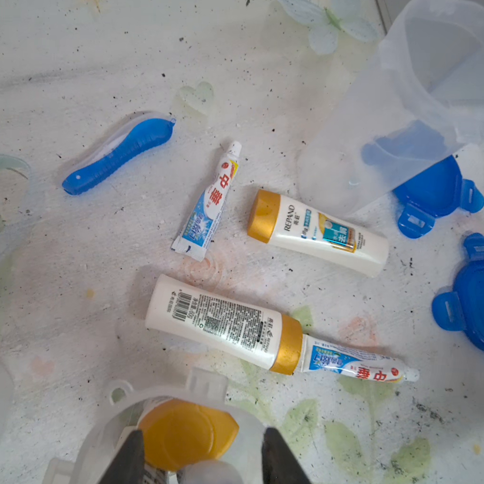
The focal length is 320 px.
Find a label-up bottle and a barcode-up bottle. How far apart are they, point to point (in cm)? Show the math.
Label-up bottle: pixel (319, 233), depth ≈ 25.9 cm
Barcode-up bottle: pixel (220, 321), depth ≈ 22.9 cm
Difference across the image ≈ 10.1 cm
Depth difference = 25.9 − 22.9 = 3.0 cm
Straight-line distance = √(difference across the image² + depth difference²) = √(10.1² + 3.0²) = 10.5 cm
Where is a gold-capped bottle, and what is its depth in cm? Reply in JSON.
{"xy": [181, 438], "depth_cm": 12.6}
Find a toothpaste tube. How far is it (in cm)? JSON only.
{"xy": [358, 366], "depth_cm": 24.8}
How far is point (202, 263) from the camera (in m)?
0.263
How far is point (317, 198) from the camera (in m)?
0.276
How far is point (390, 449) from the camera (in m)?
0.254
